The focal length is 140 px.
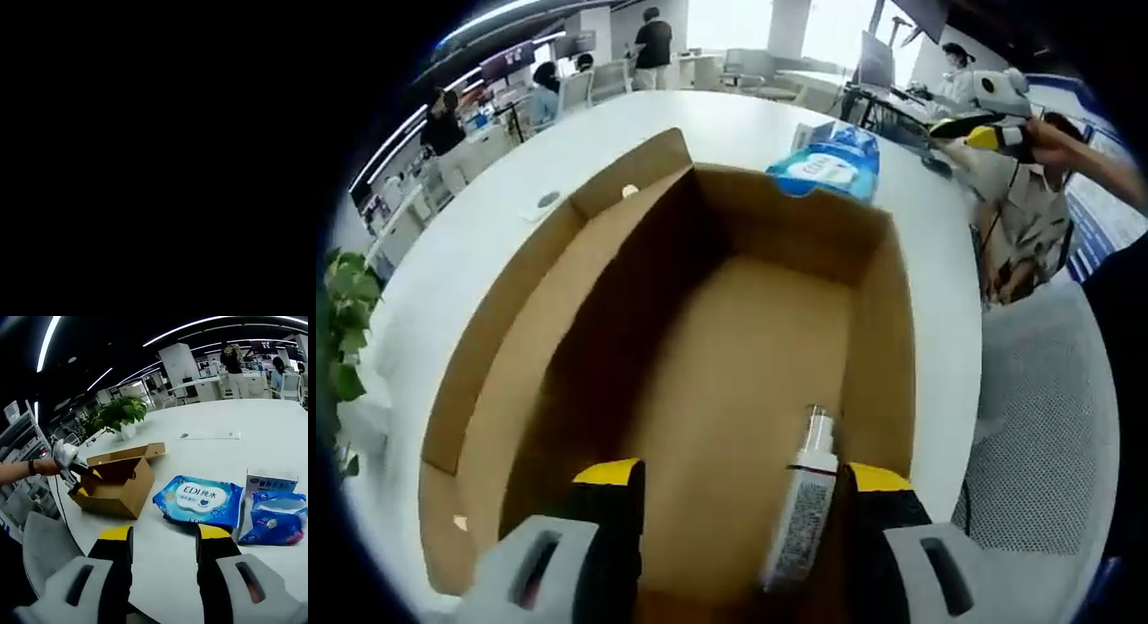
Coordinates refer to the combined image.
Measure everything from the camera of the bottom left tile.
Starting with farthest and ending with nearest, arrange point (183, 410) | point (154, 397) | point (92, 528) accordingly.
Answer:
point (154, 397), point (183, 410), point (92, 528)

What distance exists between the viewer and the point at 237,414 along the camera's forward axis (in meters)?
0.56

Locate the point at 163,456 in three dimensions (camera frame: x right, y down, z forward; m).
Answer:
(0.036, -0.051, 0.517)

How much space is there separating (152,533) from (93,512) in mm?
250

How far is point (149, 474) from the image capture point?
405mm

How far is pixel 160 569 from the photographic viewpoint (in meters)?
0.21

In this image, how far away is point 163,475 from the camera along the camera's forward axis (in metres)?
0.43

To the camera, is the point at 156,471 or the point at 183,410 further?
the point at 183,410

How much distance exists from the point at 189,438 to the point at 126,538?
52.6cm

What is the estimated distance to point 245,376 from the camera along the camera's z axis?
169.9cm

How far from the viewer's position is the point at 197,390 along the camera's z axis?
265.2cm

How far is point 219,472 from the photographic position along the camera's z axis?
1.104 feet

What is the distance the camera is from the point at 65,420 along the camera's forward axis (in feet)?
15.57

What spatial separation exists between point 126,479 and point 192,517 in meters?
0.31

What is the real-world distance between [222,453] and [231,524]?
27.2 cm

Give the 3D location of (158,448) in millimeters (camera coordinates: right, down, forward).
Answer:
(16, -71, 459)

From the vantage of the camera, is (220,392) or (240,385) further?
(220,392)
